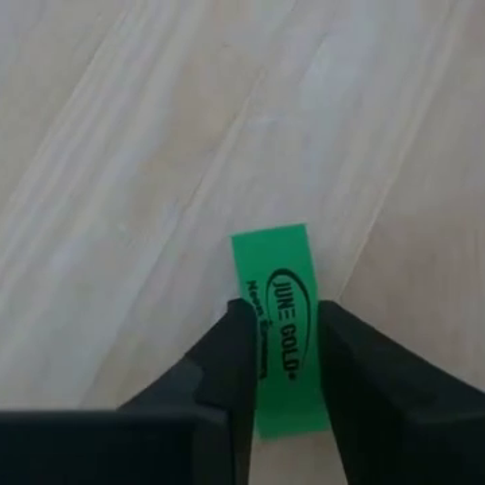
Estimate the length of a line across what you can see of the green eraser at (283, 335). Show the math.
True size ≈ 4.4 cm
Edges: (269, 229), (296, 432)
Size in the image = √((296 − 269)² + (432 − 229)²) = 205 px
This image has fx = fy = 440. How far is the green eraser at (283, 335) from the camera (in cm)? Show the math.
Depth = focal length × true size ÷ size in the image = 440 × 4.4 ÷ 205 = 9.4 cm
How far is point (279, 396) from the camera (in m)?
0.091
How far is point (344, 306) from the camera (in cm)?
9.8
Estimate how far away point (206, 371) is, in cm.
7.0
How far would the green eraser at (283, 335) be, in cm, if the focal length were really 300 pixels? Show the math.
Depth = focal length × true size ÷ size in the image = 300 × 4.4 ÷ 205 = 6.4 cm
